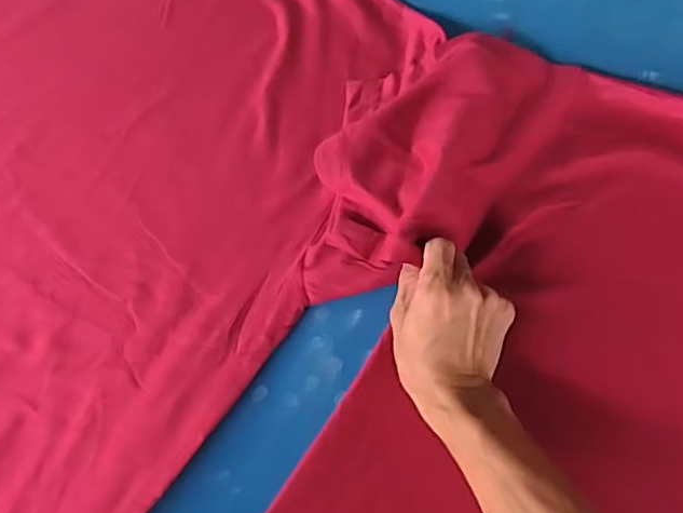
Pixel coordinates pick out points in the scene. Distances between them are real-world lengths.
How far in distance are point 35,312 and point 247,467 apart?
0.211 metres

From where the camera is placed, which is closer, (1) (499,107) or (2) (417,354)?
(2) (417,354)

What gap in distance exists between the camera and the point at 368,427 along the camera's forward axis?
1.419 feet

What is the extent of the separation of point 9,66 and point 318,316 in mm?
377

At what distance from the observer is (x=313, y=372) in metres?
0.469

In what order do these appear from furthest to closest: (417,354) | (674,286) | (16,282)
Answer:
(16,282)
(674,286)
(417,354)

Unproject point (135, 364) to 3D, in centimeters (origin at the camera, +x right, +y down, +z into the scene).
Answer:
(-15.2, 8.0, 47.9)

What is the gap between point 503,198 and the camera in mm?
488

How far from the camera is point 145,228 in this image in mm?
522

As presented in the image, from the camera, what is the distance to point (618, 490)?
1.431 ft

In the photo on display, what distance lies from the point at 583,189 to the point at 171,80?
37.7 centimetres

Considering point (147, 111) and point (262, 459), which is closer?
point (262, 459)

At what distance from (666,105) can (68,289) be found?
1.711 ft

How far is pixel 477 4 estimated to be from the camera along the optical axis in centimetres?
57.6

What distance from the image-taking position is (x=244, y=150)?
0.541m

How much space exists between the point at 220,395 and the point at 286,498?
8.9 centimetres

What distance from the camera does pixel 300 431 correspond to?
1.499ft

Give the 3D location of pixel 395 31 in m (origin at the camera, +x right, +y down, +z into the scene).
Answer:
(0.052, -0.209, 0.569)

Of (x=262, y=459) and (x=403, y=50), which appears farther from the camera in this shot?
(x=403, y=50)

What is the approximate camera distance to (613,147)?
0.499 meters

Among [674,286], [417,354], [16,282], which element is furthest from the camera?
[16,282]

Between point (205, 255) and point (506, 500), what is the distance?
0.292 m

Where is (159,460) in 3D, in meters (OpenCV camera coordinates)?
(-0.123, 0.139, 0.440)
